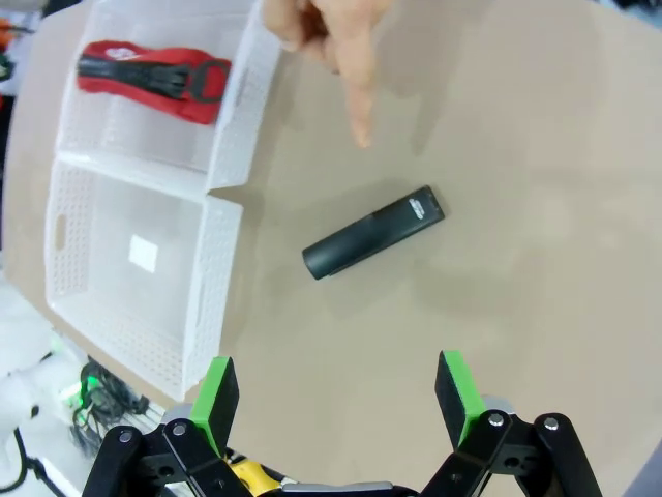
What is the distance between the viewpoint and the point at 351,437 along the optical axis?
14.67 inches

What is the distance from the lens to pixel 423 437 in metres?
0.344

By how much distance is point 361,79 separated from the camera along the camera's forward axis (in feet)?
0.659

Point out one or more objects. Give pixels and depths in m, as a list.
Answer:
- stapler (372,233): 0.287 m

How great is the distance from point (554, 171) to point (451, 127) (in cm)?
9.7

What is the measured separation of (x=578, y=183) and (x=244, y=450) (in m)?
0.476

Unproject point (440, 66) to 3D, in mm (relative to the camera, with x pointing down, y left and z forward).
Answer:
(-167, -95, 293)

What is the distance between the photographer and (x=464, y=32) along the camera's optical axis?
27.9 cm

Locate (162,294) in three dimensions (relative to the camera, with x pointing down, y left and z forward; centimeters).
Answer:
(4.8, 21.1, 43.5)

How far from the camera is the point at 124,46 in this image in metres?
0.357

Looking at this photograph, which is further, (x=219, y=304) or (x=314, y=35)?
(x=219, y=304)

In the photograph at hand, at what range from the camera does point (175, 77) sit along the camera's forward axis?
0.287 metres

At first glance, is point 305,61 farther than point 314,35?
Yes

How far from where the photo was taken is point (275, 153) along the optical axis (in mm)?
358

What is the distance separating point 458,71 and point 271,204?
217 mm

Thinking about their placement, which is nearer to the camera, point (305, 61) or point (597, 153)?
point (597, 153)

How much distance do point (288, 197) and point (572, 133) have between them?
0.884 ft

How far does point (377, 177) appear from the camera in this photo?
1.071ft
